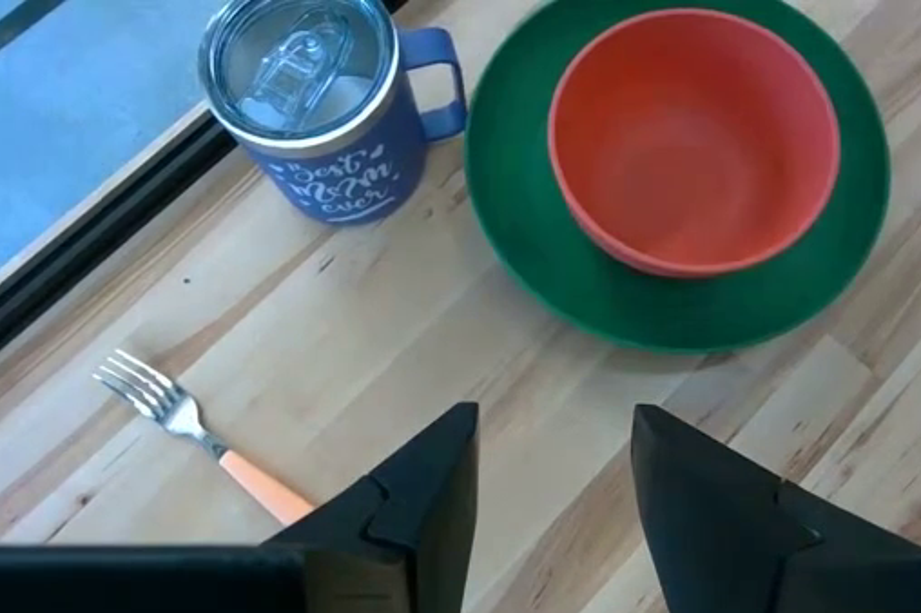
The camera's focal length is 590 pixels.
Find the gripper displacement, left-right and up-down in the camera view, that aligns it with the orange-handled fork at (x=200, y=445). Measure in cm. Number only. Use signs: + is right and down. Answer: [-20.1, 13.2]
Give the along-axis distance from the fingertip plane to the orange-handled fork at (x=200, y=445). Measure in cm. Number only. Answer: 21.4
